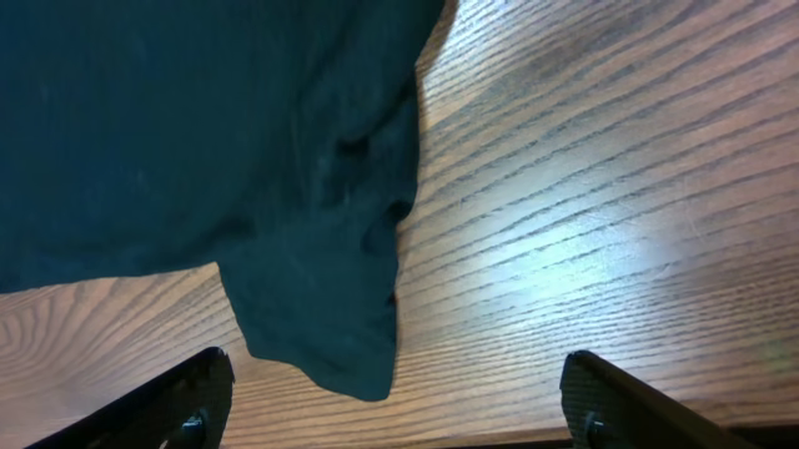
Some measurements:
Prompt: Work out how far left or right the black fabric @ x=209, y=129 is from the claw.
Response: Left 9.8 cm

Prompt: In the tool frame, what's the up-or-down component of the offset to the black fabric @ x=209, y=129 from the tool axis?
Response: Up 2.9 cm

Prompt: What's the approach-axis offset to the black fabric @ x=209, y=129 from the fingertips?
Response: Roughly 13.8 cm

